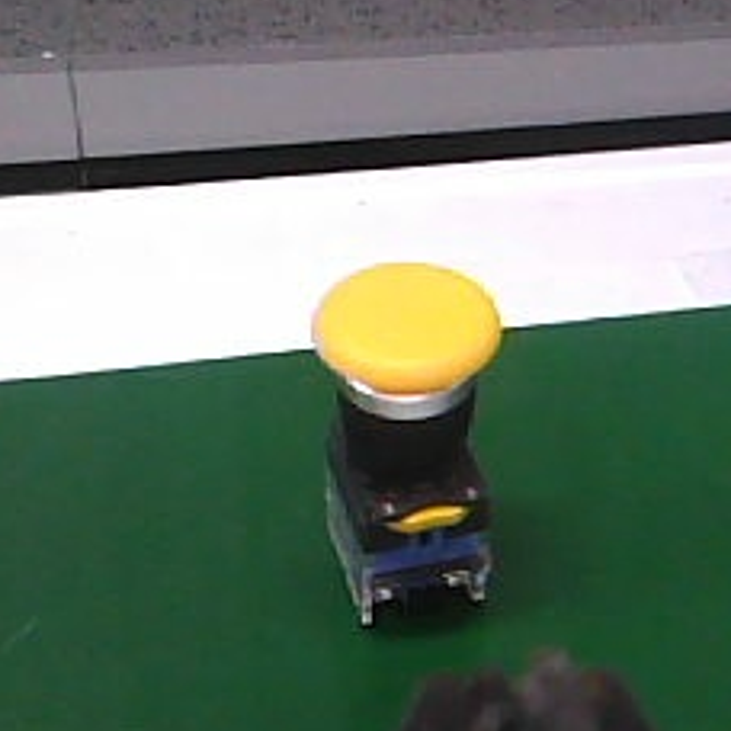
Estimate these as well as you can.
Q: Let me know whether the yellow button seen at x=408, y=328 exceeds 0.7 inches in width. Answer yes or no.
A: Yes.
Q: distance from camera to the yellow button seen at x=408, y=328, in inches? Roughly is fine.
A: Approximately 12 inches.
